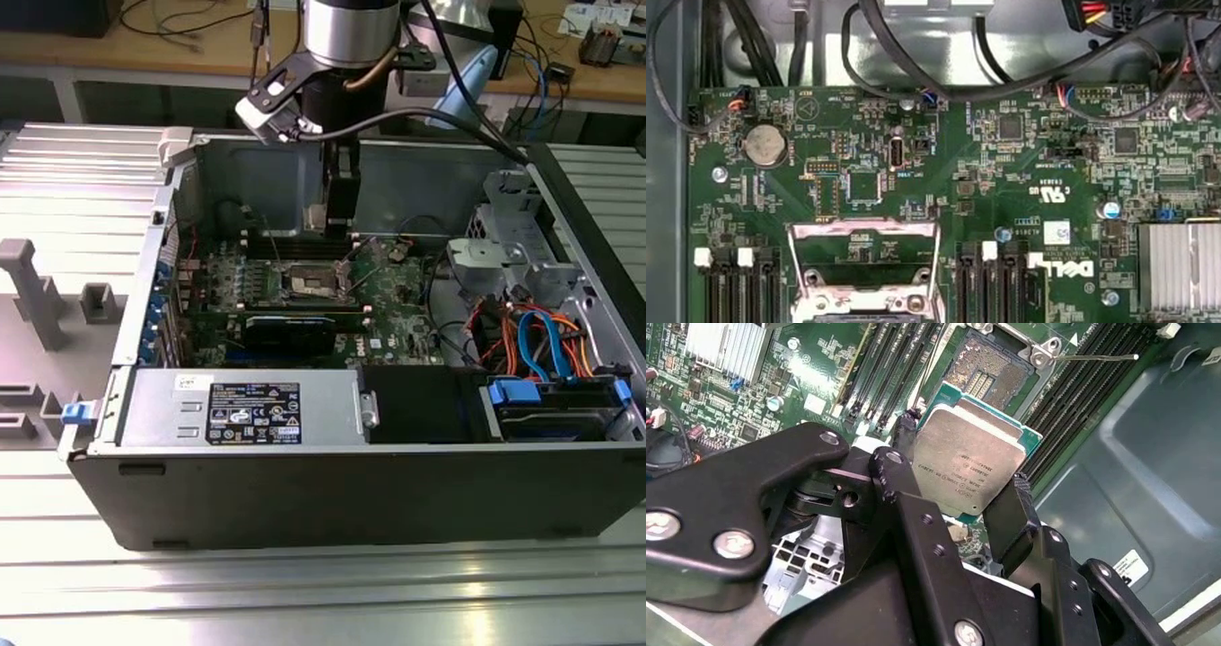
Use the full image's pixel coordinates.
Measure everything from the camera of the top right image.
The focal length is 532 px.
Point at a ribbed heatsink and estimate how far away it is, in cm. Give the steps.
Pixel: (1188, 264)
Edges: (1188, 224), (1191, 311)
Apparent size = sqrt((1191 - 1188)^2 + (311 - 224)^2) = 87 px
Real size: about 4.2 cm
Distance from the camera = focal length * real size / apparent size = 532 * 4.2 / 87 = 25.7 cm
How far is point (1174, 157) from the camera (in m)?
0.27
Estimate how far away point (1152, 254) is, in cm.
25.3
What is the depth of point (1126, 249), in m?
0.26
